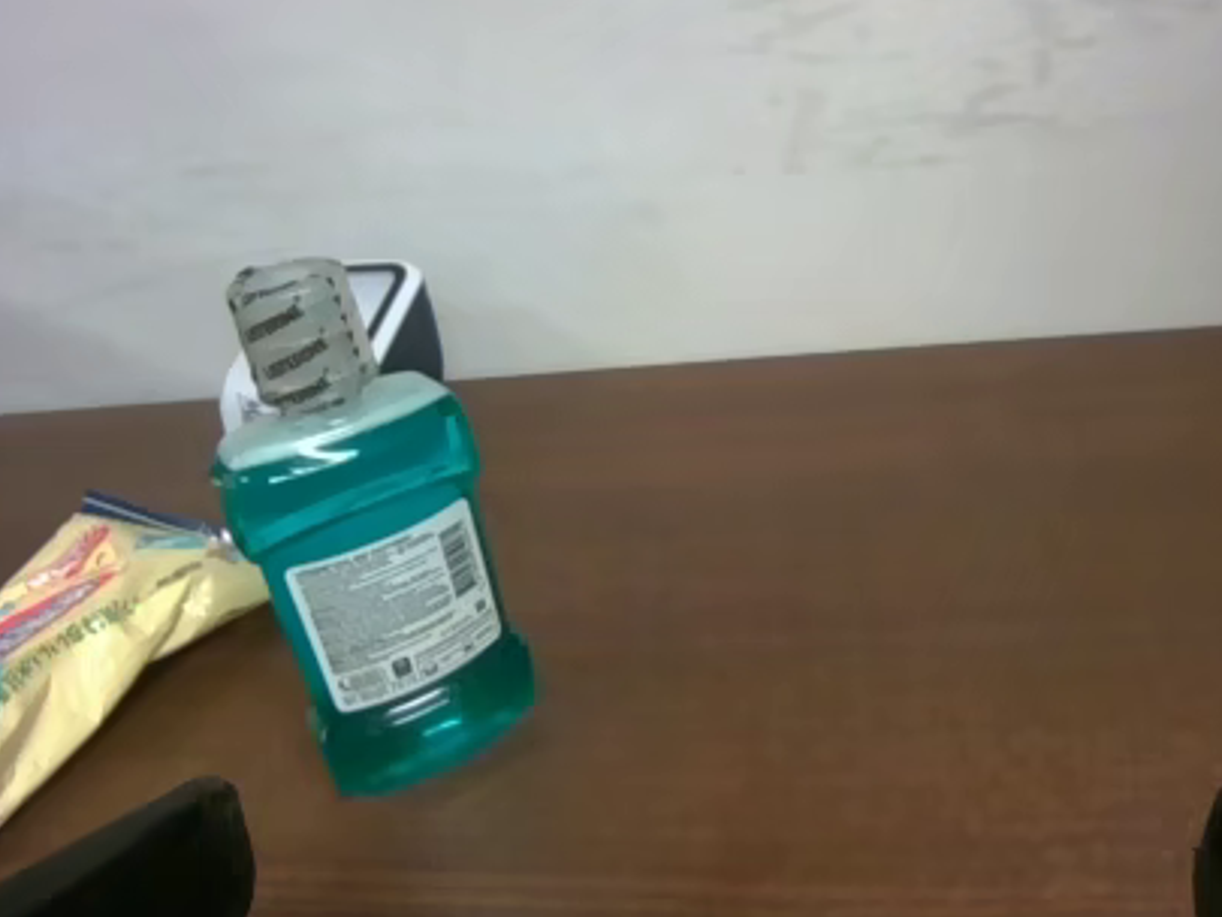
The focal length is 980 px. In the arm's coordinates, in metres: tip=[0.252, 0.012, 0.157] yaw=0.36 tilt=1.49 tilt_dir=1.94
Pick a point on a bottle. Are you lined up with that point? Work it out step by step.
Bottle: pixel (348, 475)
Going straight down, the gripper lands: below the image
Error right in the image ≈ -0.112 m
Error up in the image ≈ 0.178 m
Image right, in the arm's axes = (cos(yaw), sin(yaw)) = (cos(0.36), sin(0.36)) = (0.936, 0.352)
Image up, in the arm's axes = (-sin(yaw), cos(yaw)) = (-0.352, 0.936)
Move = error right · image right + error up · image up = -0.112 · (0.936, 0.352) + 0.178 · (-0.352, 0.936) = (-0.167, 0.127) m
New position = tip + move = (0.252, 0.012) + (-0.167, 0.127) = (0.085, 0.139) m
Distance to move = √((-0.167)² + 0.127²) = 0.210 m
Lined up (within 0.02 m)? 0.210 ≥ 0.02, so no
